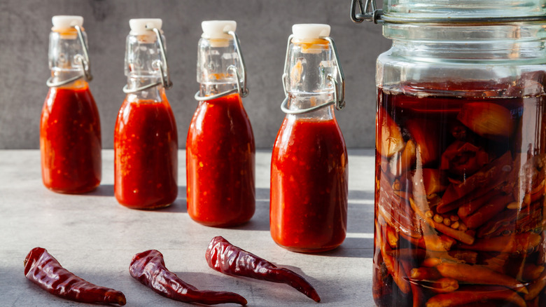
Operator: I'm about to grab the glass bottle of hot sauce at (309, 148). How wide is it? No need to be exact. Spell it out.
Robot: two inches
Operator: Determine whether the metal wire clasp at (331, 78) is narrower than 1.2 inches.
Robot: no
Operator: Give the true size of the white ceramic stopper at (310, 31) along its longest axis. No need to be exact. Spell it out.
Robot: one inch
Operator: What depth does the camera see the metal wire clasp at (331, 78) at? No need to be exact. Spell it out.
Robot: twenty-six inches
Operator: From end to end, how long is the red chili pepper at (172, 283)? No need to be exact. Spell it out.
Robot: three inches
Operator: How far does the glass bottle of hot sauce at (309, 148) extend at its longest? No need to be exact. Spell it out.
Robot: six inches
